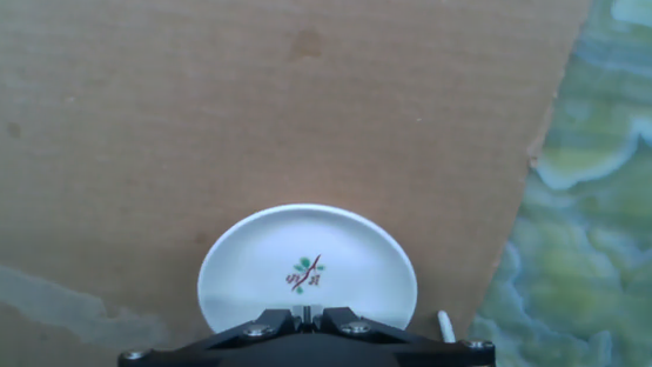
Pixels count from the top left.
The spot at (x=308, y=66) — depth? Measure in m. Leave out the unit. 0.212
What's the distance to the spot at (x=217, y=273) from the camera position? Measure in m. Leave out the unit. 0.249
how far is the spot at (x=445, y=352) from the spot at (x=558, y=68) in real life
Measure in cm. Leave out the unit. 14.3
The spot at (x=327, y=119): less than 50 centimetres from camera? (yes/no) Yes.
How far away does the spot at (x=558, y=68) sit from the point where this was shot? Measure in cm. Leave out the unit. 21.5
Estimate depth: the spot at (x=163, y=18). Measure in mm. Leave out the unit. 203
